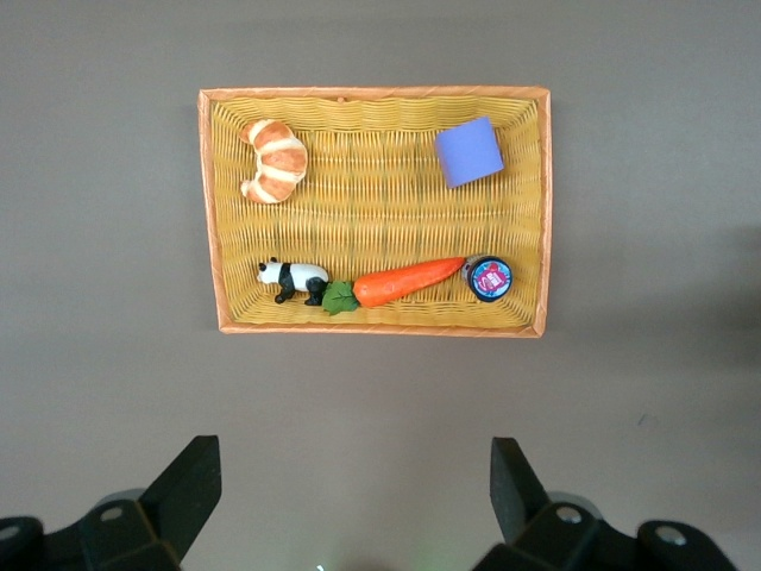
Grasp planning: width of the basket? 28 cm
